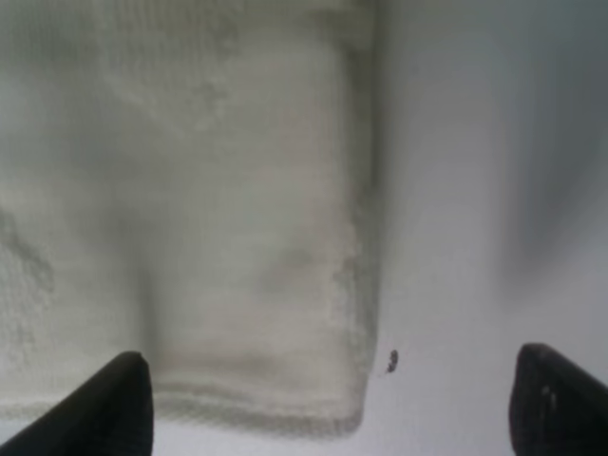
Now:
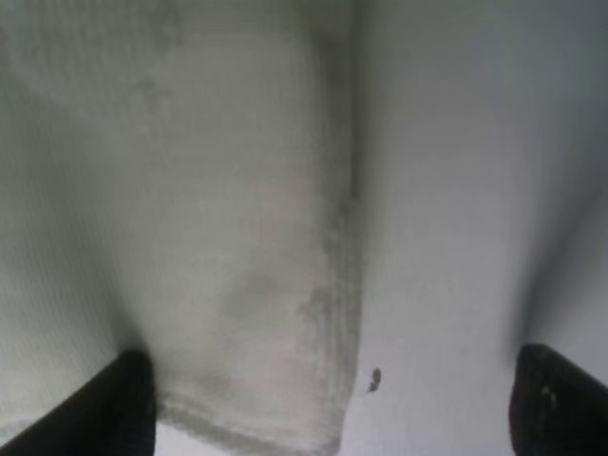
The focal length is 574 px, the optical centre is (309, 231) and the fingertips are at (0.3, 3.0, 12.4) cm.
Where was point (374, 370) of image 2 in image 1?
[392, 351]
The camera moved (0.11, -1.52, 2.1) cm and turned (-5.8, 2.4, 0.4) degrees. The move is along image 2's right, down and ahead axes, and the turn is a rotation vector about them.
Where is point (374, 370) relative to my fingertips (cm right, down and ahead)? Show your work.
Match in image 1: (392, 351)
Lens distortion: small
With the camera's turn undone = (392, 351) rotated by (5.8, -2.4, -0.4) degrees = (367, 290)
Parallax in y = 290 − 370 = -80 px
Pixels from centre = 290 − 231 = 59 px
Depth = (focal length × move down − pixels from centre × move ahead) / parallax = (574 × (-1.52) − 59 × 2.1) / (-80) = (-872.48 − 123.9) / (-80) = -996.38 / (-80) = 12.5 cm
Right of the camera = (x − centre x) × depth / focal length = (374 − 309) × 12.5 / 574 = 1.4 cm
Down from the camera = (y − centre y) × depth / focal length = (370 − 231) × 12.5 / 574 = 3.0 cm
From the fingertips = (right, down, depth) − fingertips = (1.4, 3.0, 12.5) − (0.3, 3.0, 12.4) = (1.1, 0.0, 0.1) cm
Between the fingers? yes
